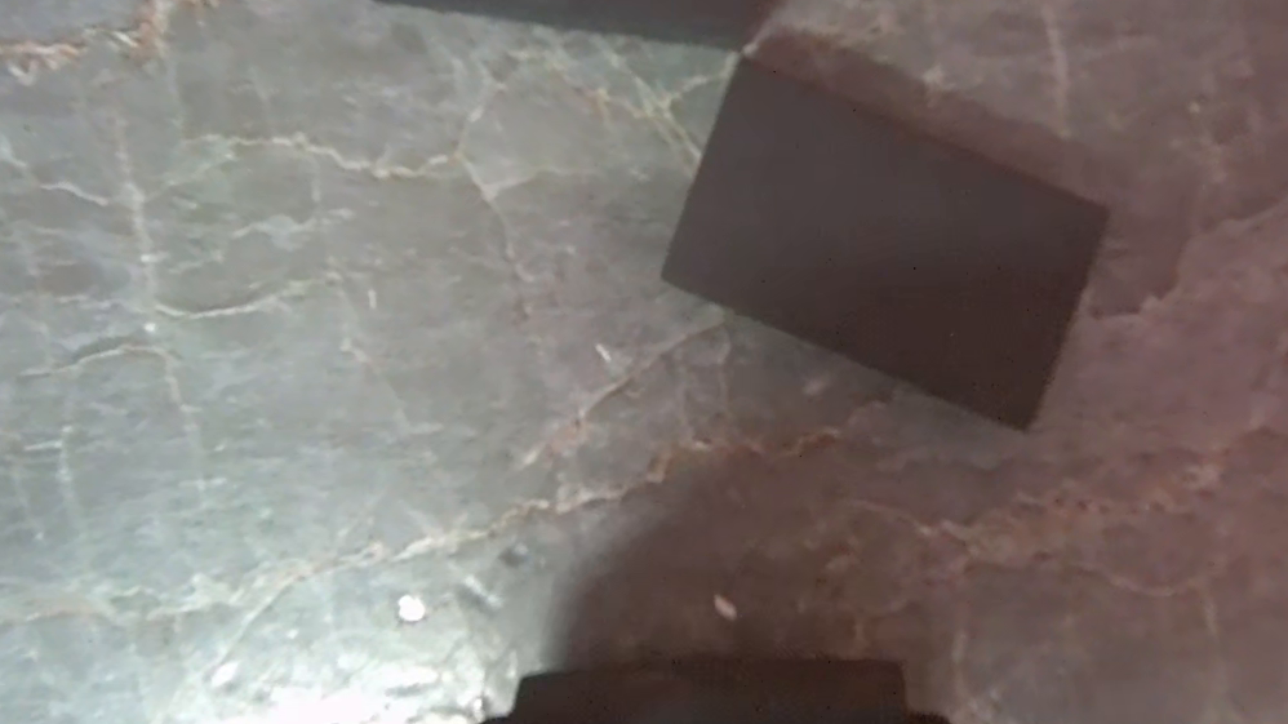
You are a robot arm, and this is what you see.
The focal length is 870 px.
Give me the longest visible dimension of the dark eraser at <901, 252>.
About 1.7 inches, I think.

